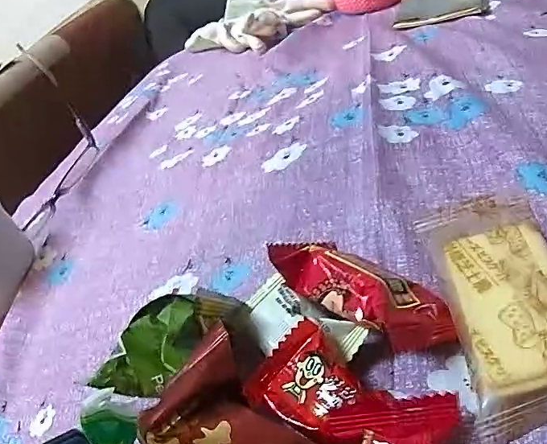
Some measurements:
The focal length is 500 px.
Question: Depth estimate for the point at (400, 186), please.
Answer: 21.3 cm

Question: How far is the point at (400, 186) from the point at (469, 213)?
Answer: 4.2 cm

Question: Which sits closer to the camera, the point at (439, 169) or the point at (469, 213), in this frame?
Answer: the point at (469, 213)

Question: Let me know how far beyond the point at (74, 414) the point at (214, 9) sits along the viewing direction.
Answer: 132.1 cm

Question: distance from camera to the point at (215, 26)?
Answer: 58.7 cm

Question: What's the range from the camera to the point at (389, 233)?
Answer: 19.2 cm

